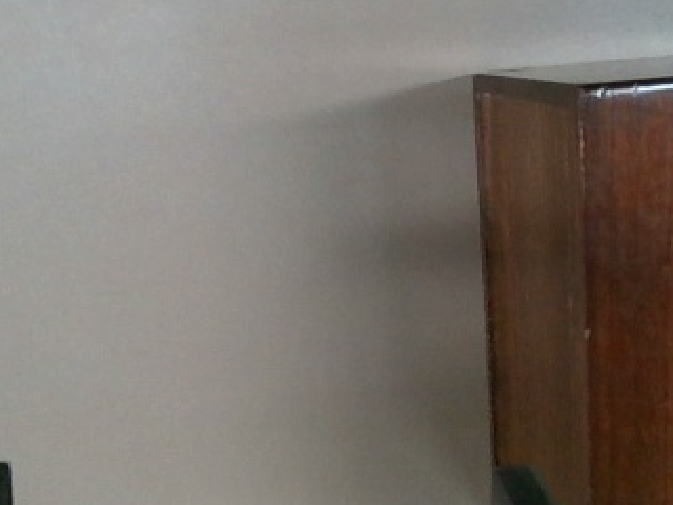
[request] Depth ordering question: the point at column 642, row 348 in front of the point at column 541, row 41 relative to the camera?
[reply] Yep
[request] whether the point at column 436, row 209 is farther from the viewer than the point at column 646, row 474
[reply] Yep
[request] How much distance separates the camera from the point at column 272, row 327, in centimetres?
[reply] 59.6 centimeters
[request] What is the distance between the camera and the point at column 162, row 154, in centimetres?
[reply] 56.3 centimeters
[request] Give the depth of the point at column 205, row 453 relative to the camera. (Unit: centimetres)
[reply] 61.7 centimeters
